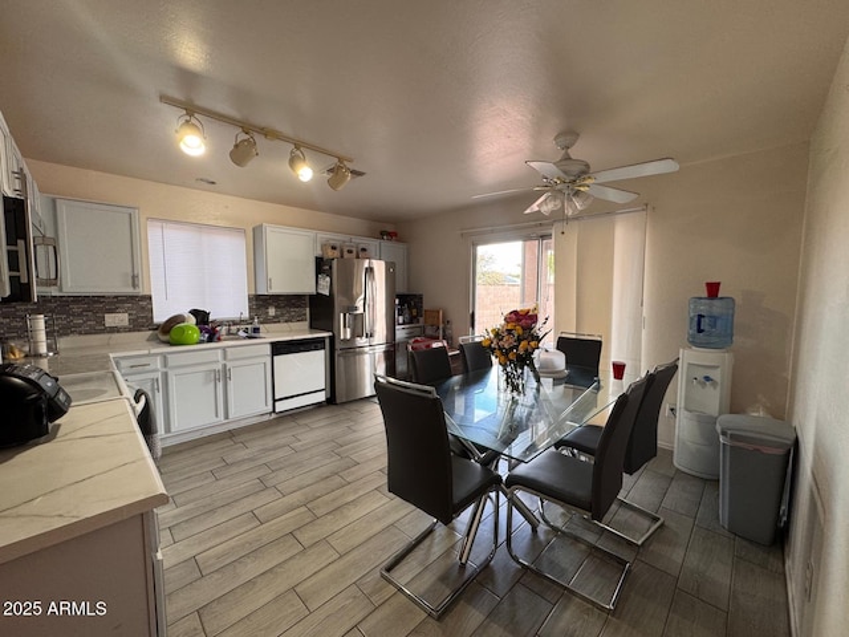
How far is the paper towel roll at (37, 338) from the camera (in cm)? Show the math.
Endpoints: (35, 314), (39, 356)
Actual span ≈ 30.9 cm
Span in pixels = √((39 − 35)² + (356 − 314)²) = 42 px
Focal length ≈ 360 px
Depth = focal length × actual span / span in pixels = 360 × 30.9 / 42 = 264.9 cm
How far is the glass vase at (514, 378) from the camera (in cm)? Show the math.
Endpoints: (513, 363), (513, 397)
Actual span ≈ 22.8 cm
Span in pixels = 397 − 363 = 34 px
Depth = focal length × actual span / span in pixels = 360 × 22.8 / 34 = 241.4 cm
